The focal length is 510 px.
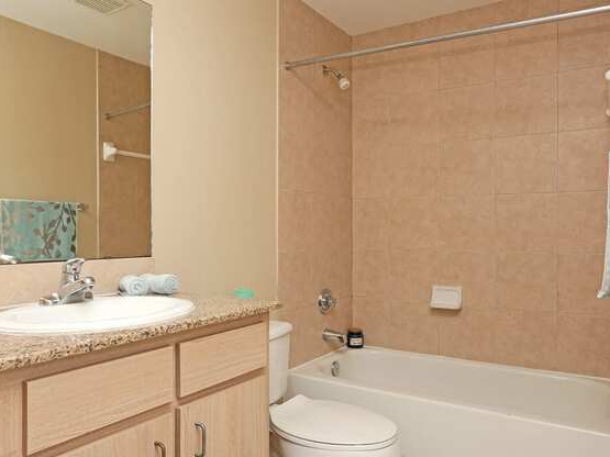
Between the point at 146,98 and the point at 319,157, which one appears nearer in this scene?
the point at 146,98

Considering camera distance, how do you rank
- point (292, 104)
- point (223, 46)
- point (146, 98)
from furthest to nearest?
point (292, 104) → point (223, 46) → point (146, 98)

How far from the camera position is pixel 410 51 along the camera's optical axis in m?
3.00

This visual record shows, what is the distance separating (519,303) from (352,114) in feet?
4.87

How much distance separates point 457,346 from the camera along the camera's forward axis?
2856 millimetres

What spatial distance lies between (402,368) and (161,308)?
1883 mm

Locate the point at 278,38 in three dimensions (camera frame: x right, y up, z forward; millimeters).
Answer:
(-131, 942, 2517)

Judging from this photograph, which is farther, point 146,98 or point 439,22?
point 439,22

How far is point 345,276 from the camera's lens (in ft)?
10.2

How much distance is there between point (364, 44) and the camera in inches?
125

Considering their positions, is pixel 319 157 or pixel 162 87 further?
pixel 319 157

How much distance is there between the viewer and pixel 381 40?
3.12 meters

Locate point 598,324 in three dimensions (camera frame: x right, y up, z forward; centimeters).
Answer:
(145, -47, 251)

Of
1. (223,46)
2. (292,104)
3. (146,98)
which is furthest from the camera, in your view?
(292,104)

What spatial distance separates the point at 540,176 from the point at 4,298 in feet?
8.01

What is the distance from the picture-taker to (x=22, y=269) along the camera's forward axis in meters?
1.42

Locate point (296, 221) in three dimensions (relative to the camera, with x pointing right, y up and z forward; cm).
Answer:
(-5, 4, 262)

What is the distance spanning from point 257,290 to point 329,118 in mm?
1156

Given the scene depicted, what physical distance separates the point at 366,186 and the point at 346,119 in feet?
1.42

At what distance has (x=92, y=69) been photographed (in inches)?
65.1

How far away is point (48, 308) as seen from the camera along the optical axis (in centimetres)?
132

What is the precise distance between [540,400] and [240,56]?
2.20 m

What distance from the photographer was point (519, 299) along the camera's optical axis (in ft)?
8.83
